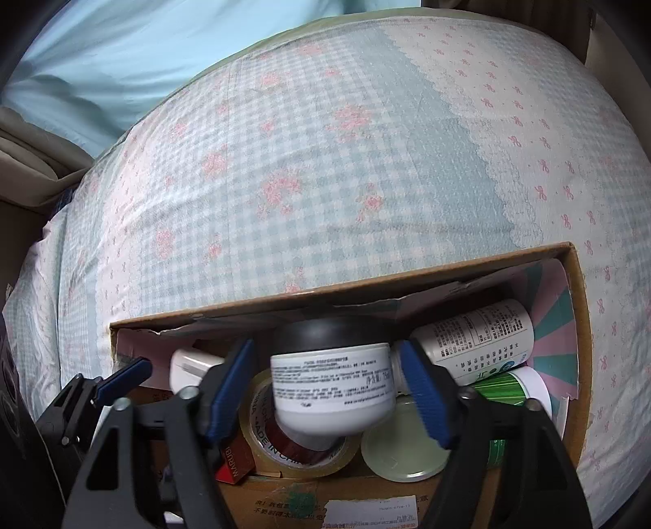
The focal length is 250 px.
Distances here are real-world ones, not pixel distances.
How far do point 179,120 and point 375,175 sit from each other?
37.0 cm

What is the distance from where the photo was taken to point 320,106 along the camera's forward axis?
239mm

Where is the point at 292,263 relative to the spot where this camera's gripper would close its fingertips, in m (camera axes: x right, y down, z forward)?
(-0.030, -0.049, 0.087)

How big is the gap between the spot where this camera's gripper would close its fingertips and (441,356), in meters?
0.069

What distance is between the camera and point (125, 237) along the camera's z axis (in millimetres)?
302

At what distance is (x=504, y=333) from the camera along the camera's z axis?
12.4 centimetres

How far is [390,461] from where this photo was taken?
0.447ft

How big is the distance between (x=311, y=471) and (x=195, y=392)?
13.7 cm

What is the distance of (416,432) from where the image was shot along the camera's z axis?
0.136m

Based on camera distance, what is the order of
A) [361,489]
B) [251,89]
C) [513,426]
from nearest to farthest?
[513,426]
[361,489]
[251,89]

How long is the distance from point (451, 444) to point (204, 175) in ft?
1.102

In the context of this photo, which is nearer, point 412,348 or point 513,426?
point 513,426

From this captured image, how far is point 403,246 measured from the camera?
0.634ft

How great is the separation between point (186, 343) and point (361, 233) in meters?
0.195

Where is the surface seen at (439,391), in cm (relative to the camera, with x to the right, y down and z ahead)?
(4.0, 4.0, 7.4)

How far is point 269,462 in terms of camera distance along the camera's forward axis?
155 mm

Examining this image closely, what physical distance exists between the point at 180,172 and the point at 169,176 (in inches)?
1.00

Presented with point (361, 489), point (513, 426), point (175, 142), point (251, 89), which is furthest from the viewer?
point (175, 142)

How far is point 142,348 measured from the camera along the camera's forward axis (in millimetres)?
167

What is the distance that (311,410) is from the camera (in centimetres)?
8.2

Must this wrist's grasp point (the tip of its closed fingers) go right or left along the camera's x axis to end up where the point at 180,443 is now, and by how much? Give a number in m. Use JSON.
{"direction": "left", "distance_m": 0.041}

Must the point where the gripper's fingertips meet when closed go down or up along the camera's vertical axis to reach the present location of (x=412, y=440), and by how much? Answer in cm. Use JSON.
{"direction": "down", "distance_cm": 7.3}

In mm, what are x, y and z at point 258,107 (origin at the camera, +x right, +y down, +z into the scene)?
(-88, -226, 264)

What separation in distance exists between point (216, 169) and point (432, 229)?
0.817 feet

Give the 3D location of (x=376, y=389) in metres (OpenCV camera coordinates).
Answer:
(0.019, 0.041, 0.085)

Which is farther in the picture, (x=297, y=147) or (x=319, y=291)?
(x=297, y=147)

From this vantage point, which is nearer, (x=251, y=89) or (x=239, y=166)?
(x=239, y=166)
